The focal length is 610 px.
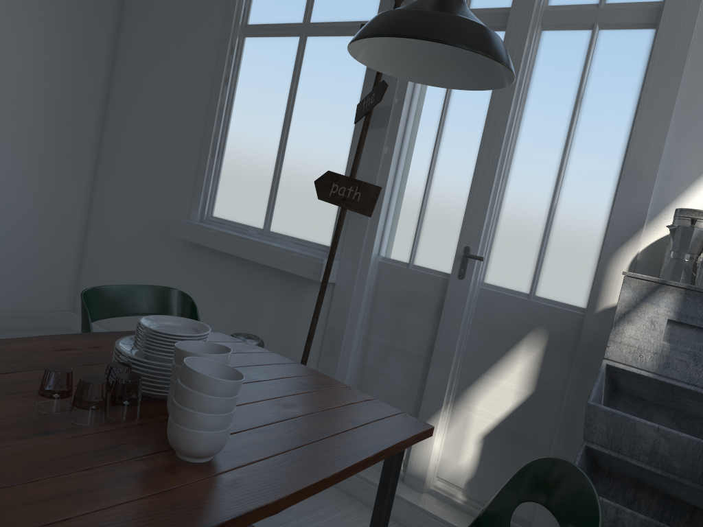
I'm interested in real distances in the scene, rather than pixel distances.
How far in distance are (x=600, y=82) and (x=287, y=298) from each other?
2.18m

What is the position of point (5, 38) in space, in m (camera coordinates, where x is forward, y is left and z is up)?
(4.60, 2.61, 1.79)

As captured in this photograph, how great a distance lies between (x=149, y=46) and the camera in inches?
195

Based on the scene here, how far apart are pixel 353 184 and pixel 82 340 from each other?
1793mm

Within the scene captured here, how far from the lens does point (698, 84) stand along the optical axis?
257 centimetres

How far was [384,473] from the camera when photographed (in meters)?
2.01

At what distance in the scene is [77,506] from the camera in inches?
42.8

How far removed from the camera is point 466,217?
3.17 m

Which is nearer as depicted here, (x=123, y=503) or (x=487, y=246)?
(x=123, y=503)

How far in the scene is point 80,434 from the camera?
53.9 inches

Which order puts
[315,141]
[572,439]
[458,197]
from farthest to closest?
1. [315,141]
2. [458,197]
3. [572,439]

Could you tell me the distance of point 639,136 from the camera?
8.80 ft

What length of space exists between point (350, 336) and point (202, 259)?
1.45 m

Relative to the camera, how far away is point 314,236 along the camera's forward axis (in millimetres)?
3895

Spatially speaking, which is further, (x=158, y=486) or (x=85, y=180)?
(x=85, y=180)

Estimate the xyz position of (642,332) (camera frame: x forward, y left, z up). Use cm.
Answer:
(206, -99, -20)

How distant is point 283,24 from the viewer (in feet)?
13.6

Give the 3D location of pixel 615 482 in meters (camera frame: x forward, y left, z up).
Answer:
(2.30, -1.00, -0.79)

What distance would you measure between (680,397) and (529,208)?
1.26 meters

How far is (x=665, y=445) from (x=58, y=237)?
16.1 feet

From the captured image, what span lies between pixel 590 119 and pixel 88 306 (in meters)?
2.42

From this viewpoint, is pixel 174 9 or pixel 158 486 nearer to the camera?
pixel 158 486

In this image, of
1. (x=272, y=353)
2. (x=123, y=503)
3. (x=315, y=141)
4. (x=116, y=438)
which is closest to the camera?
(x=123, y=503)
